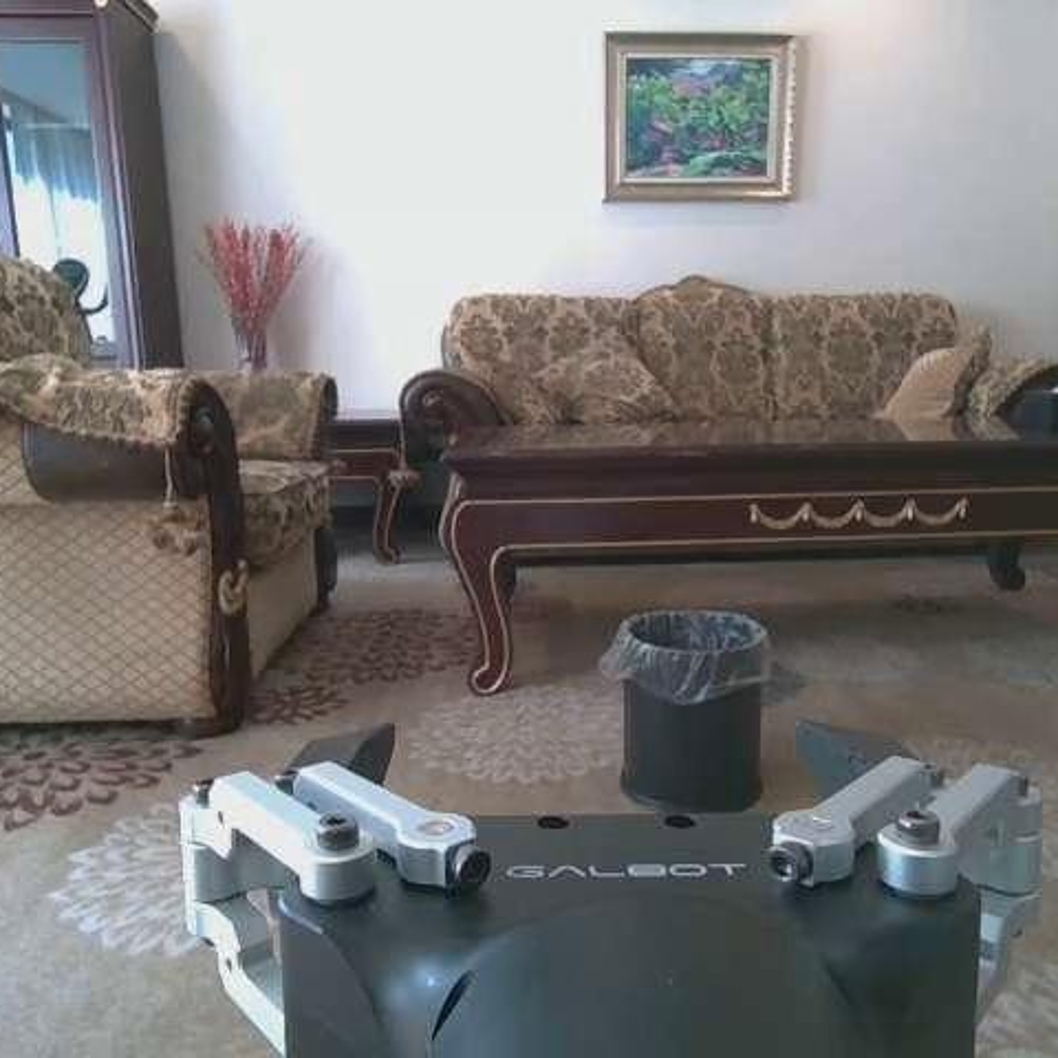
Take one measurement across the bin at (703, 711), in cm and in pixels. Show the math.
Real size: about 20.8 cm
Edge pixels: (622, 711), (761, 711)
Apparent size = 761 - 622 = 139 px
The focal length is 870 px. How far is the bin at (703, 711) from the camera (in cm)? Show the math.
Distance from the camera = focal length * real size / apparent size = 870 * 20.8 / 139 = 130.2 cm
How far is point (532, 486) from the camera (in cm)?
172.2
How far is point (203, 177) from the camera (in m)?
3.51
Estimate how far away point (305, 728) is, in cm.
163.7
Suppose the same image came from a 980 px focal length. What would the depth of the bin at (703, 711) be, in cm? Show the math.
Distance from the camera = focal length * real size / apparent size = 980 * 20.8 / 139 = 146.6 cm
